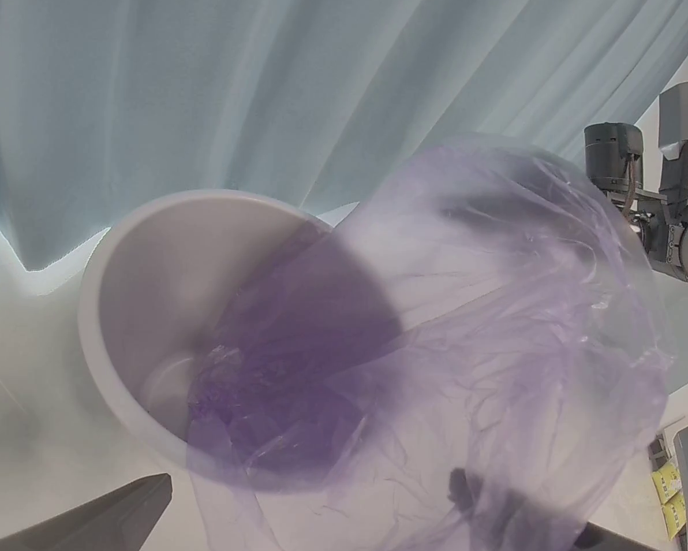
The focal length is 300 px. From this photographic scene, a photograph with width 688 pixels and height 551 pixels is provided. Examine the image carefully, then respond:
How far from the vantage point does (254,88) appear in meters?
0.36

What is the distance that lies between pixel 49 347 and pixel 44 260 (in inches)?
4.74

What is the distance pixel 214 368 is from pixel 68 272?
275 mm

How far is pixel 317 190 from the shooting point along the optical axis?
0.62 m

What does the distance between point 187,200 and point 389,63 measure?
43.8 cm

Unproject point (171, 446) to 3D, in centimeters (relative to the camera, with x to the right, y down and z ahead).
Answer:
(-7.1, 6.9, 9.7)

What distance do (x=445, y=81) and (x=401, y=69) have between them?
7.5cm

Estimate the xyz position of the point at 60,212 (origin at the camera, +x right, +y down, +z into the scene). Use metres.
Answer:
(-0.349, -0.097, 0.279)

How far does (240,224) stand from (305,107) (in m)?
0.23

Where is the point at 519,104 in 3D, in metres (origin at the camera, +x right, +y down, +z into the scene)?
(0.432, -0.427, 0.649)

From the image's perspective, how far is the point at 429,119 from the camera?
502 millimetres

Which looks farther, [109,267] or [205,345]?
[205,345]

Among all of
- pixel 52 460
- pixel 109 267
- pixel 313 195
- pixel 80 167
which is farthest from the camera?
pixel 313 195

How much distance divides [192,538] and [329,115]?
0.53m

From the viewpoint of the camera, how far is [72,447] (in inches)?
7.99

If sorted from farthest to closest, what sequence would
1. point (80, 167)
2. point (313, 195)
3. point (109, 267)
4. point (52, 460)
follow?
point (313, 195)
point (80, 167)
point (52, 460)
point (109, 267)

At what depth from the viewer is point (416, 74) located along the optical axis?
0.46 meters

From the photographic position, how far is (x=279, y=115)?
0.39 metres

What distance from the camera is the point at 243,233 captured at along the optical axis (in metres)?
0.26

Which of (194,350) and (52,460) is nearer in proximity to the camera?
(52,460)

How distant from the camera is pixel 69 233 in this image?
309mm

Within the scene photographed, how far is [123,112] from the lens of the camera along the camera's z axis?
28.7 centimetres

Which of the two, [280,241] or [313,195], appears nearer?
[280,241]
